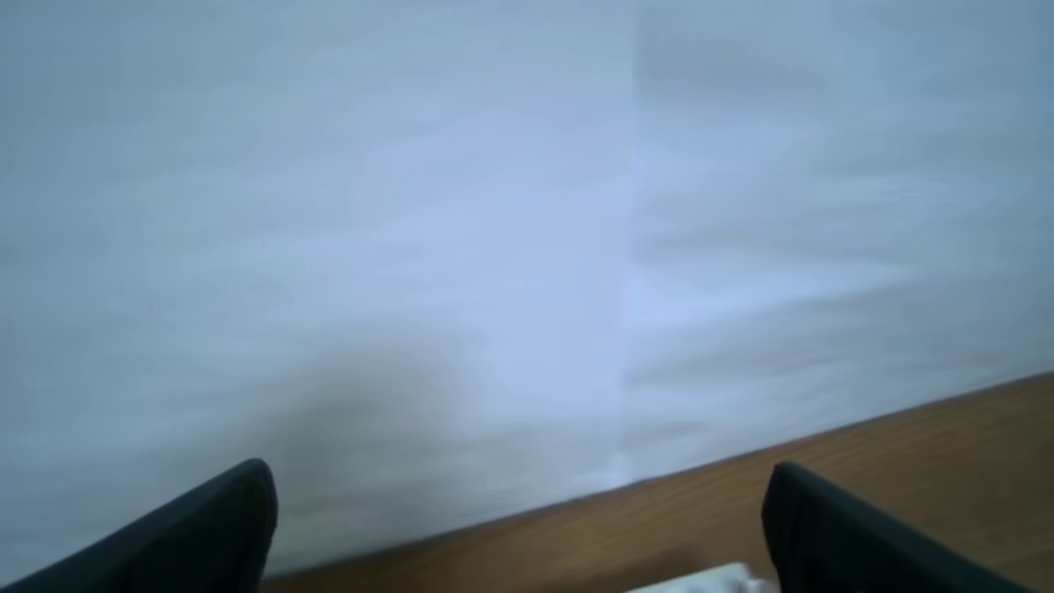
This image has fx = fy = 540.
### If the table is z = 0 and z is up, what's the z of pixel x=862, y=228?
Its height is 27.9 centimeters.

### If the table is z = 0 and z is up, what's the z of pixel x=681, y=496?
Its height is 0.0 centimeters.

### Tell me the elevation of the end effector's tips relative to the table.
The drop is 43.7 centimeters.

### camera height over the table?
It's 52.2 centimeters up.

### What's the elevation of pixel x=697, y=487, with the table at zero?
Its height is 0.0 centimeters.

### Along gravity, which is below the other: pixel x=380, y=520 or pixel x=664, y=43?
It's pixel x=380, y=520.

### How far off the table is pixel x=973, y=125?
Its height is 35.6 centimeters.

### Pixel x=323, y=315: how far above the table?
It's 30.1 centimeters up.

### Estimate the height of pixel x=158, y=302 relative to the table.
Its height is 33.6 centimeters.

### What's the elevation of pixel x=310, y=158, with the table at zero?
It's 41.2 centimeters up.

